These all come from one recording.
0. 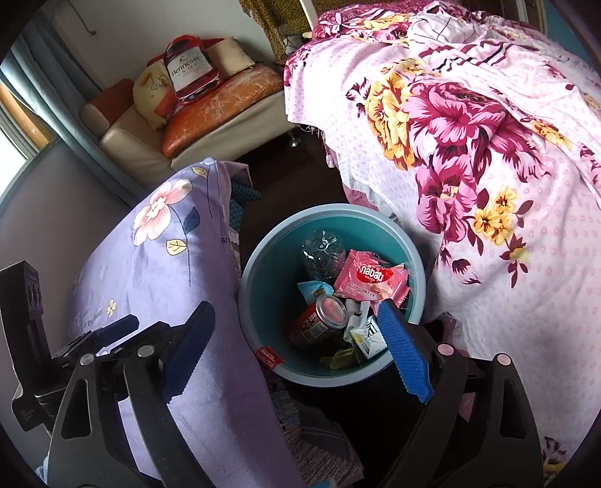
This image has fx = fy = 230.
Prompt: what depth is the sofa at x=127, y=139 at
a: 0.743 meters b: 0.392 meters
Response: a

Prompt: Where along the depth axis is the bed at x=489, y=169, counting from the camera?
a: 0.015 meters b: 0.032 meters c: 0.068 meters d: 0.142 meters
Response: d

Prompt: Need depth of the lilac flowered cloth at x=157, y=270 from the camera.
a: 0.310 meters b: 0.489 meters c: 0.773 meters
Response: a

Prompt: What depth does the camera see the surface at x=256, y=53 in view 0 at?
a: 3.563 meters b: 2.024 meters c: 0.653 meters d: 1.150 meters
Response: d

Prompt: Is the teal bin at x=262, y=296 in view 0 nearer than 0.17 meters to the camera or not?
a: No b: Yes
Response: a

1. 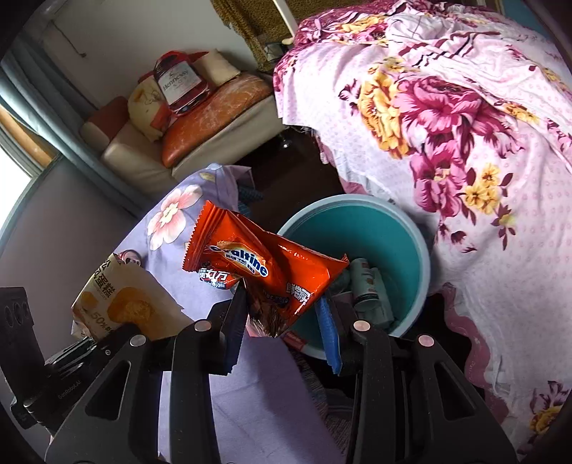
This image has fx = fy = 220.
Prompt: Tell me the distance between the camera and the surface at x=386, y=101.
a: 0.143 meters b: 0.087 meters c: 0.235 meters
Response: c

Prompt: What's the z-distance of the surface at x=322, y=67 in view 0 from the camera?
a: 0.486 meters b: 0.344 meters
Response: b

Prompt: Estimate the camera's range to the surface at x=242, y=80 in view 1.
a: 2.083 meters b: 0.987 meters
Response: b

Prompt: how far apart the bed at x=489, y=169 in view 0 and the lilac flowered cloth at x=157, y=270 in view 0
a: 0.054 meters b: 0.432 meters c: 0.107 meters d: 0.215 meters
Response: b

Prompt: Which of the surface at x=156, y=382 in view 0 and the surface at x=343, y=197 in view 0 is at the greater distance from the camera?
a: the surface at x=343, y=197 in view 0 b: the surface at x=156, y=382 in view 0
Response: a

